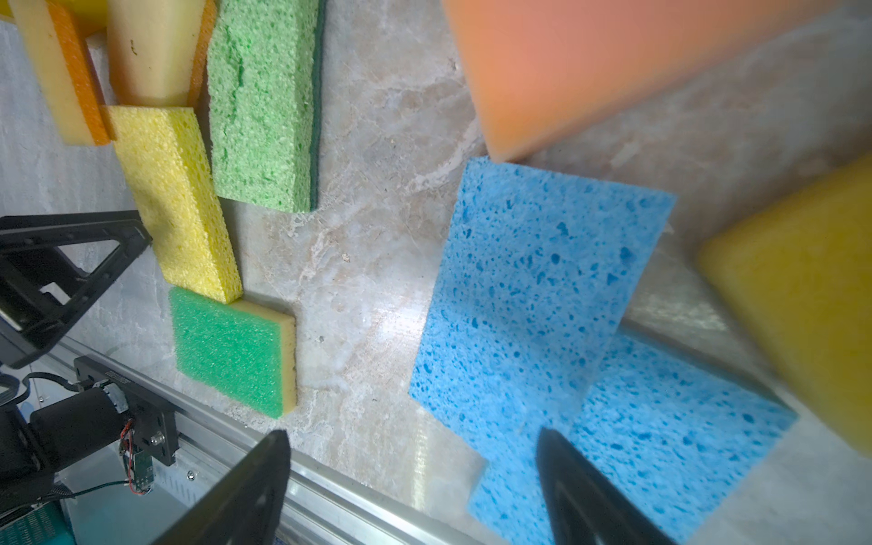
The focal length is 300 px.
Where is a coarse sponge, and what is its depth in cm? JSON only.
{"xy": [237, 339], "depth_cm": 21.7}
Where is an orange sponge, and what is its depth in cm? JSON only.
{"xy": [561, 61], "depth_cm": 9.8}
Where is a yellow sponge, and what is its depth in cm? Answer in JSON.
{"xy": [156, 135], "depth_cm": 17.9}
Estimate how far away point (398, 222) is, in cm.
16.7
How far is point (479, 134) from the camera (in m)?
0.140
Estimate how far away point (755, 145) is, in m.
0.103
